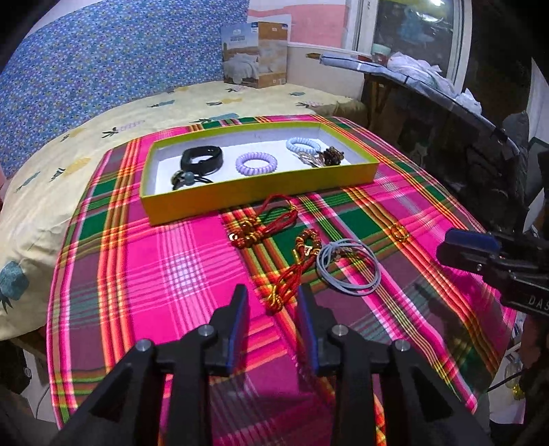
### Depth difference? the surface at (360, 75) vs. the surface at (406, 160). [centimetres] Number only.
59.6

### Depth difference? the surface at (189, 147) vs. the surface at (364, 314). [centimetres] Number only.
13.8

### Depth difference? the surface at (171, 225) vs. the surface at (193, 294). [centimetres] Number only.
4.4

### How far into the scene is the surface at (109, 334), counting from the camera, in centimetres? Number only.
10.5

